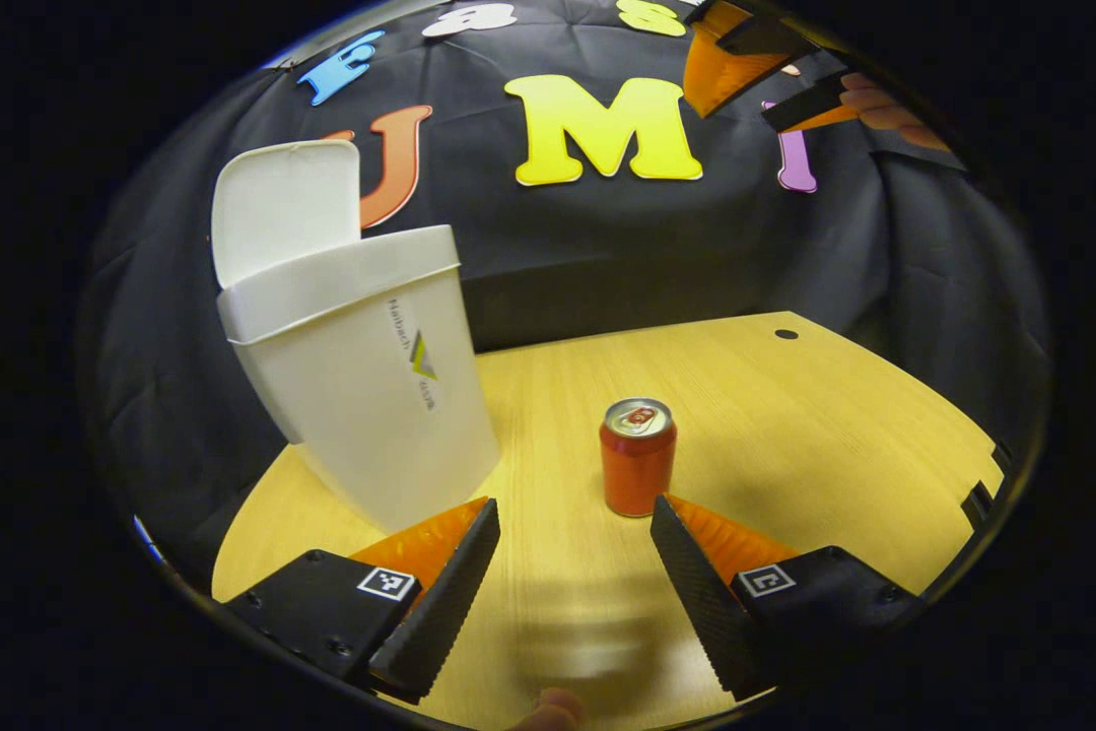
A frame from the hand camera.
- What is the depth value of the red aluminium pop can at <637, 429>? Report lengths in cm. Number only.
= 22.7
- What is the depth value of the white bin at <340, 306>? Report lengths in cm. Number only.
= 16.1
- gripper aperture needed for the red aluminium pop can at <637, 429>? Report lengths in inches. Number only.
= 2.1
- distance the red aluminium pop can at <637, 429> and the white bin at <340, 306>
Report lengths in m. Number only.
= 0.225
